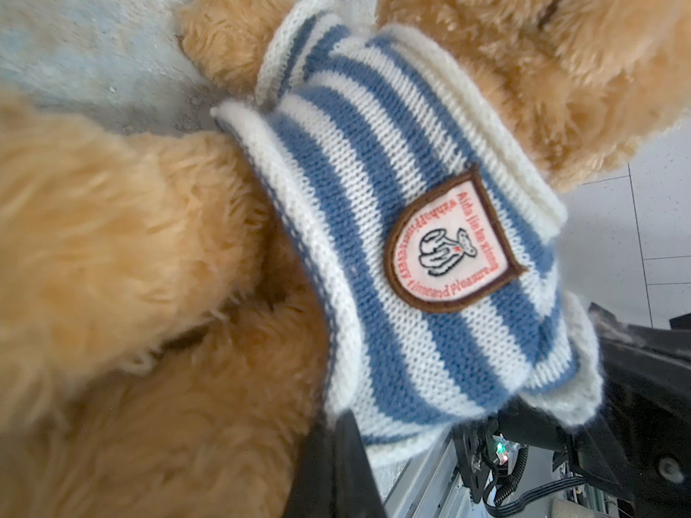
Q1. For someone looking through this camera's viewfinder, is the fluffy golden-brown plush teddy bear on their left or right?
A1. left

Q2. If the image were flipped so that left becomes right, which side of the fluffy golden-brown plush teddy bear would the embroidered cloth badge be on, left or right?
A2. left

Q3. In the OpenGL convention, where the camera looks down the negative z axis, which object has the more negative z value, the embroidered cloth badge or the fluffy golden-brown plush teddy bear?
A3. the embroidered cloth badge

